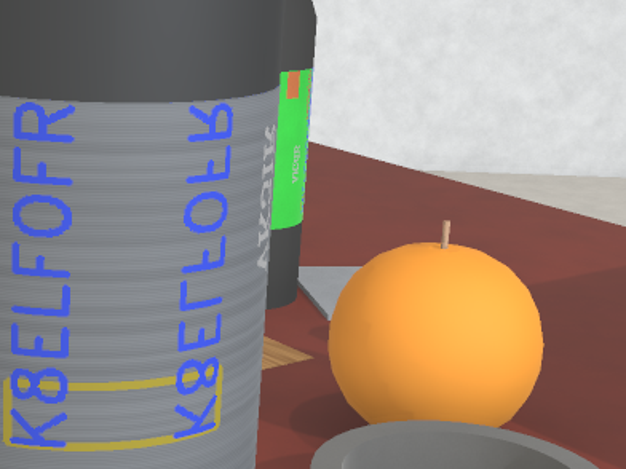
For the surface at x=134, y=171 versus the surface at x=400, y=348, closer to the camera is the surface at x=134, y=171.
From where the picture was taken, the surface at x=270, y=310 is about 66 cm away.
The surface at x=408, y=372 appears at a camera distance of 48 cm.
The surface at x=138, y=256 has a depth from the camera of 28 cm.
The distance between the camera and the surface at x=285, y=294 comes out to 67 cm.
Measured point to point, the surface at x=270, y=310 and the surface at x=138, y=256 are 39 cm apart.
